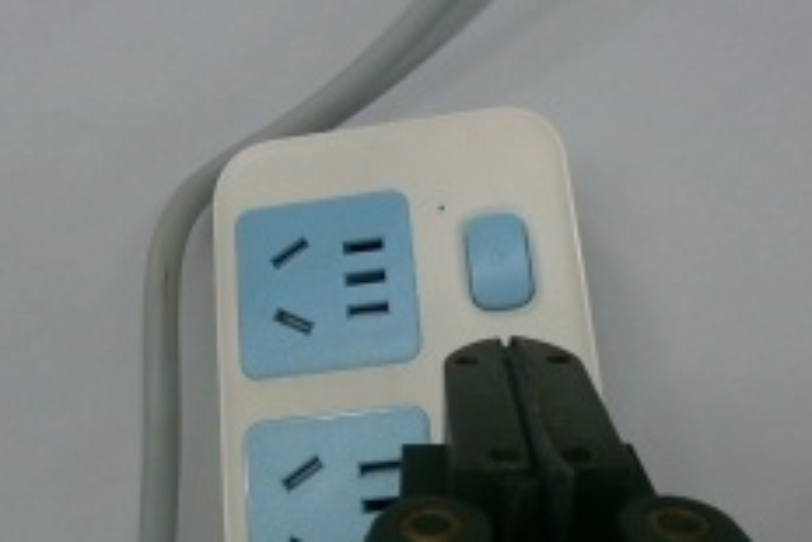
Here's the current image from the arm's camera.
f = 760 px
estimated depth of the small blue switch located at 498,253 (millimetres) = 143
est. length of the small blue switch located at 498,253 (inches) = 0.7
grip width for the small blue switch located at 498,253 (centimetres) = 1.1
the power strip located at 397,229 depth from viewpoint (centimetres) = 14.6
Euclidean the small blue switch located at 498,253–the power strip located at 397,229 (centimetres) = 2.0
